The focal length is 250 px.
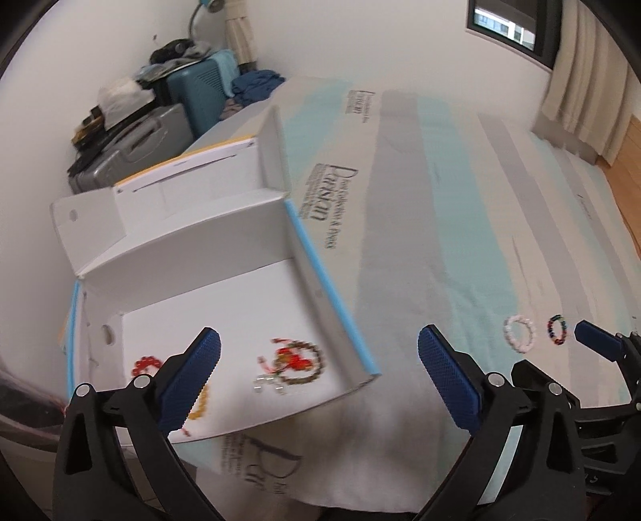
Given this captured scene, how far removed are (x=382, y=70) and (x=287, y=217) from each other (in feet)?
3.318

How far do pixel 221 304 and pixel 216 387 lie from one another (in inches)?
4.85

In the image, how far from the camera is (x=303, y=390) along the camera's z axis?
272 millimetres

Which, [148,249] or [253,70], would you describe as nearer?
[148,249]

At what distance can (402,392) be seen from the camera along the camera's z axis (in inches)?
10.57

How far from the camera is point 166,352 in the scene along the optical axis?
29.3 cm

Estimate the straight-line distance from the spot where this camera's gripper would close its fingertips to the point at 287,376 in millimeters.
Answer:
188

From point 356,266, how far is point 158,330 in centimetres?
32.9

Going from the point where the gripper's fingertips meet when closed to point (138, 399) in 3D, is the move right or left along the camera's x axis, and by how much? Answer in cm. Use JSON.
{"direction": "left", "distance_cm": 5.6}

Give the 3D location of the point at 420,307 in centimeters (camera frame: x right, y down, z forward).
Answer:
(15.0, 6.4, 33.7)

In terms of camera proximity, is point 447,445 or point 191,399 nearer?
point 191,399

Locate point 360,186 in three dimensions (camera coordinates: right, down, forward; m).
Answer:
(0.091, -0.167, 0.510)

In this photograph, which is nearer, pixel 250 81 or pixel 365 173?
pixel 365 173

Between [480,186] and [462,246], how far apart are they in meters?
0.271

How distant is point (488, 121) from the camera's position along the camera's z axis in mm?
765

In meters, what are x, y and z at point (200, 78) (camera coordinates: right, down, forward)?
(-0.441, -0.692, 0.651)

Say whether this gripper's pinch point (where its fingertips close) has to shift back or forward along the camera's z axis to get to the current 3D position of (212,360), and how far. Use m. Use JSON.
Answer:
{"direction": "back", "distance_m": 0.031}

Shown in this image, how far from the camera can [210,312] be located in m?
0.333

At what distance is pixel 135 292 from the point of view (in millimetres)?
303

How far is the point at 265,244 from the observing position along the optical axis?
345 millimetres

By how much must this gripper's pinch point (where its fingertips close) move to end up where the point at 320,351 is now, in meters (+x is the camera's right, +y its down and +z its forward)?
(0.003, 0.077, 0.170)

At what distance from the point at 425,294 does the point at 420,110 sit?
821mm

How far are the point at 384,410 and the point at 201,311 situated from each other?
288 mm

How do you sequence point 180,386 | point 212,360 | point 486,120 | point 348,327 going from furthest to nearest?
point 486,120
point 348,327
point 212,360
point 180,386

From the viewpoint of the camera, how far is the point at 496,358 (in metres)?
0.280

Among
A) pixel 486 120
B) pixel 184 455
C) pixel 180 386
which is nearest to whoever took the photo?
pixel 180 386

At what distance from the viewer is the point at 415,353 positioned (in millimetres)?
297
